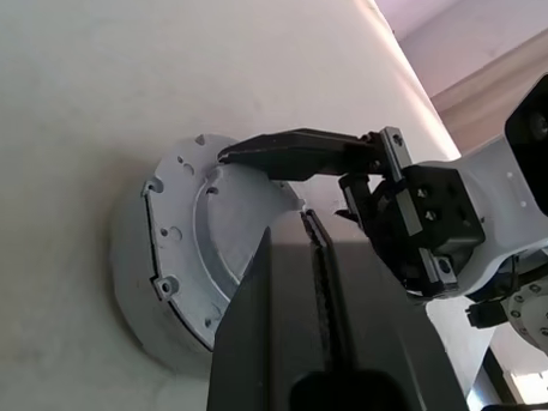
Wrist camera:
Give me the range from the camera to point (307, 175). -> 0.221 m
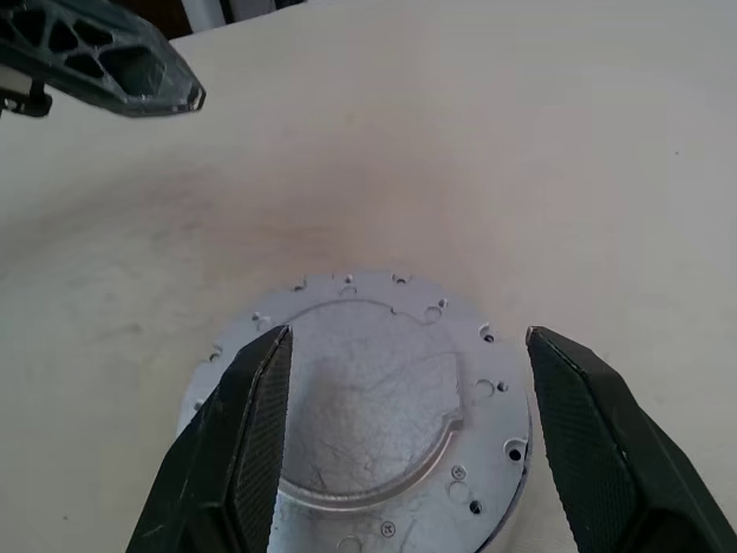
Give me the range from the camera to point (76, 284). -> 0.229 m
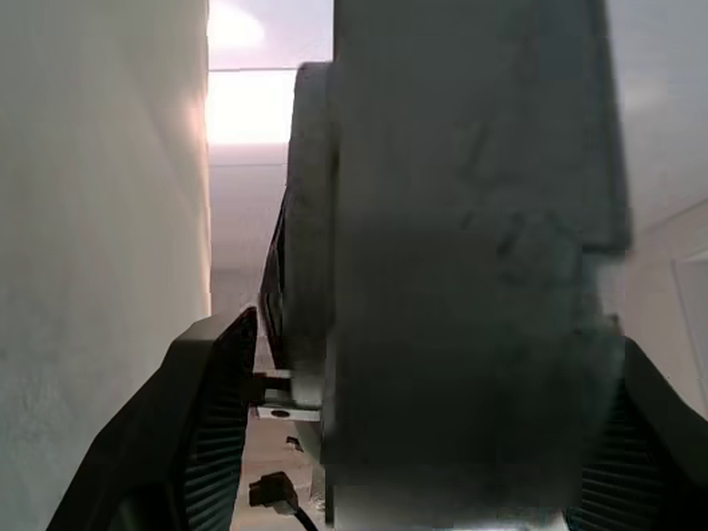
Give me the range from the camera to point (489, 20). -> 0.069 m
